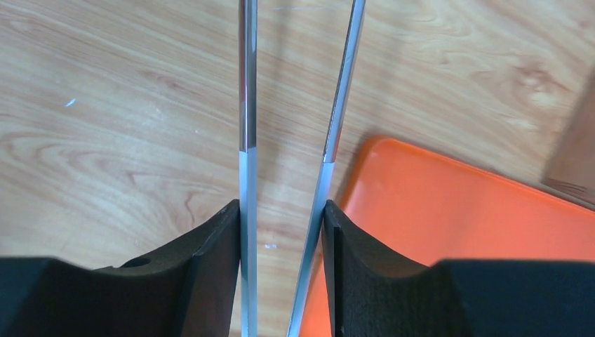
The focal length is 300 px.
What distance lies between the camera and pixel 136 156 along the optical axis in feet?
0.660

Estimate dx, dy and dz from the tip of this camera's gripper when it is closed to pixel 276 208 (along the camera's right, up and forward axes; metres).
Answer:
(-0.008, -0.012, 0.080)

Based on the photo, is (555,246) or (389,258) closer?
(389,258)

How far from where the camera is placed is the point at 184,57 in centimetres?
19.4

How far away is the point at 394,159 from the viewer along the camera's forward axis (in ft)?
0.786

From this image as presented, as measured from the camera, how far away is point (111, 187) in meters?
0.202

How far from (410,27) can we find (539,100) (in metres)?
0.137

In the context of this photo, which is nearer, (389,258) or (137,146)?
(389,258)

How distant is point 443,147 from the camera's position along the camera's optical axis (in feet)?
0.810

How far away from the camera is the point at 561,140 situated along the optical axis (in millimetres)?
268

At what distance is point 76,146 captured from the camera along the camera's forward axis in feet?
0.632

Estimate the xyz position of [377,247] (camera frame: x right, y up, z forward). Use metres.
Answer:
(0.024, -0.023, 0.088)

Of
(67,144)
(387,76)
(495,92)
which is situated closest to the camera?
(67,144)

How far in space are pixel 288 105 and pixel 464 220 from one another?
18.8 centimetres

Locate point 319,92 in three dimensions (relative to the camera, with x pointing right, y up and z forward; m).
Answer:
(0.018, 0.053, 0.216)

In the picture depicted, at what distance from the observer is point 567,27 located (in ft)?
0.803

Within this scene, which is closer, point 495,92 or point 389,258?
point 389,258

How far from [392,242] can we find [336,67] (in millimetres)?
152

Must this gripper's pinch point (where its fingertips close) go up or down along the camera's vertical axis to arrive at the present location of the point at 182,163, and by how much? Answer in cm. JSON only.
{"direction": "up", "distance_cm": 2.2}

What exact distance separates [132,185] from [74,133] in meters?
0.048

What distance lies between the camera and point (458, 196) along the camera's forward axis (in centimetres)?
26.0

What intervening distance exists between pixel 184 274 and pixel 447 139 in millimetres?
235

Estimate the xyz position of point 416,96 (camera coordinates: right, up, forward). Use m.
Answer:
(0.094, 0.054, 0.232)

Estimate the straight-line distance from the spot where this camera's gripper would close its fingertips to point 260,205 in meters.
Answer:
0.080

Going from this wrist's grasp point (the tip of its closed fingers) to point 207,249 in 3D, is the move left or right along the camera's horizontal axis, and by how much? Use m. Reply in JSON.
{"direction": "left", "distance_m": 0.020}

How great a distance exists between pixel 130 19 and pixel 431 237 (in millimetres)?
281

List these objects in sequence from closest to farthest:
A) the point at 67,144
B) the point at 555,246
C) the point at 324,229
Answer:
1. the point at 324,229
2. the point at 67,144
3. the point at 555,246
